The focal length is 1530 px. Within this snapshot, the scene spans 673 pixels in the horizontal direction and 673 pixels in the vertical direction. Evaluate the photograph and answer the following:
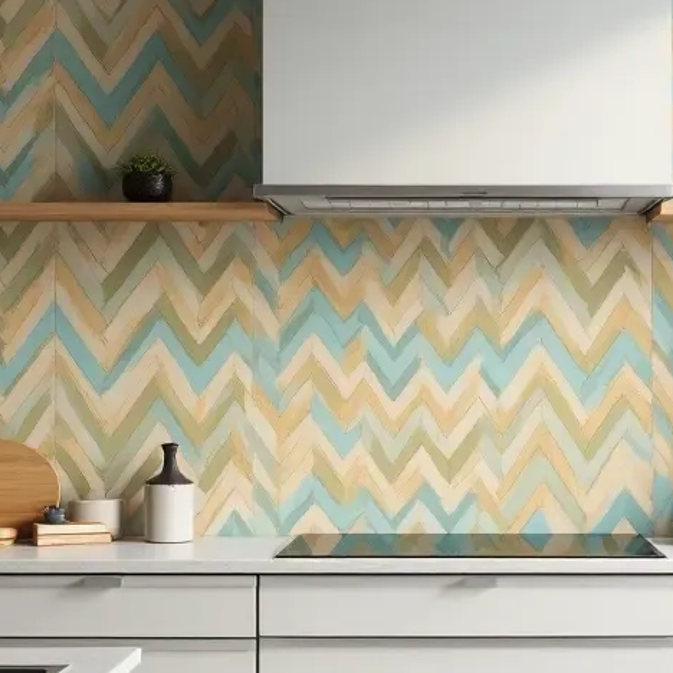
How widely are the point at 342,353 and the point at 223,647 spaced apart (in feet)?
2.80

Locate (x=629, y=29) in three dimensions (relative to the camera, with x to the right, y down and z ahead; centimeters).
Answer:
(65, -68, 339)

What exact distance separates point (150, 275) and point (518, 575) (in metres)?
1.25

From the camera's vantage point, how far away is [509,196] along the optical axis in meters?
3.44

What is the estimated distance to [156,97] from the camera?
3862 millimetres

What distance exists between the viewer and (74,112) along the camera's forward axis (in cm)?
389

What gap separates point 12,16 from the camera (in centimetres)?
391

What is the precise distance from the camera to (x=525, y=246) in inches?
148

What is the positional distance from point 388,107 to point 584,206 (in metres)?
0.52

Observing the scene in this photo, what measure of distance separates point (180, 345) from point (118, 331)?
0.16m

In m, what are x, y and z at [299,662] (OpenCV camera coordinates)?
(-0.08, 0.69, 3.24)

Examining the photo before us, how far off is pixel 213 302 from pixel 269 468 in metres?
0.43

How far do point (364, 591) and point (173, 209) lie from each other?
1.00 meters

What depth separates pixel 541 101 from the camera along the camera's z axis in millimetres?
3392

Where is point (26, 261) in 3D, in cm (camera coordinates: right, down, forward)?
(-76, -18, 388)

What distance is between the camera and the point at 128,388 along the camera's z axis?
3840 mm

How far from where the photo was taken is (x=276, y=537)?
3749 millimetres

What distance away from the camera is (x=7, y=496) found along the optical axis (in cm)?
377
